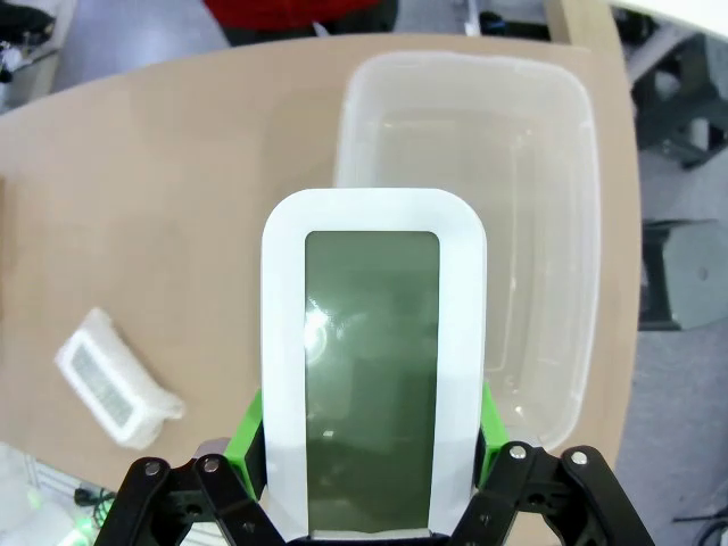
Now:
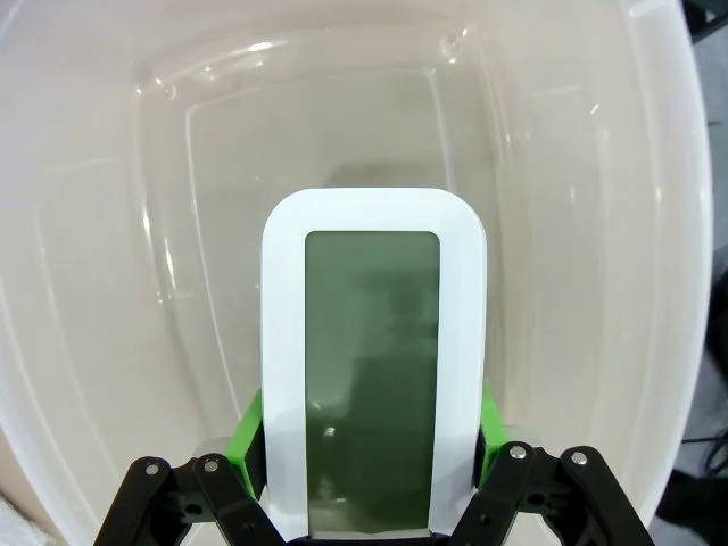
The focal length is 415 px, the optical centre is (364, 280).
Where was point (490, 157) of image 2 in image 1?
[532, 185]
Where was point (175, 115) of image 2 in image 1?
[399, 141]
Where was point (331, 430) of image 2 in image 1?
moved
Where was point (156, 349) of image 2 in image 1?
hidden
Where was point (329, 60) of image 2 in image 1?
[471, 135]
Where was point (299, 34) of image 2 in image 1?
[460, 121]
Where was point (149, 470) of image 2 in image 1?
on the gripper
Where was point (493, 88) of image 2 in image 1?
[536, 157]
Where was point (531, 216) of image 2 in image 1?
[547, 211]
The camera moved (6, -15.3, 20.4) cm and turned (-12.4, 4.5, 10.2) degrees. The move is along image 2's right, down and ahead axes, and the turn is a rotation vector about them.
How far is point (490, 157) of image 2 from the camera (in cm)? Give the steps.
Same point in image 1: (532, 185)
Lens distortion: too large to triangulate
Depth by eye ≈ 16.8 cm
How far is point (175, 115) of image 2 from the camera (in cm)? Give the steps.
Same point in image 1: (399, 141)
Lens distortion: too large to triangulate
Depth by eye ≈ 16.8 cm
